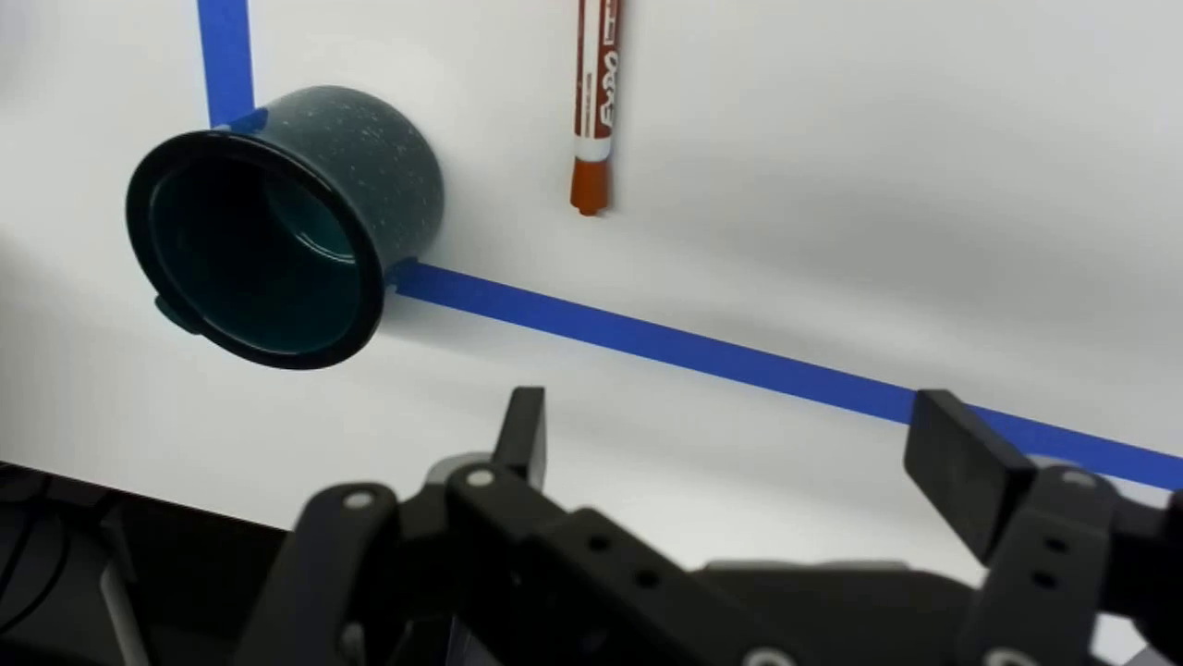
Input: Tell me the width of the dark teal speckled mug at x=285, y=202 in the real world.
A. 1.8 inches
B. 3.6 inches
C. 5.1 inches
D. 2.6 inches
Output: C.
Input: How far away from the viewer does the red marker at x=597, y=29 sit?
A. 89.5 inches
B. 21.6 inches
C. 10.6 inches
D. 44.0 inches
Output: C.
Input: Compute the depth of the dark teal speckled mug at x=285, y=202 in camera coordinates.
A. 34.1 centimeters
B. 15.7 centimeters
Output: A.
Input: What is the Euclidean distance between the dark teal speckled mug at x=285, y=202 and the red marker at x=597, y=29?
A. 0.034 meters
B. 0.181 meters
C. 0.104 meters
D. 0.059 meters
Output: B.
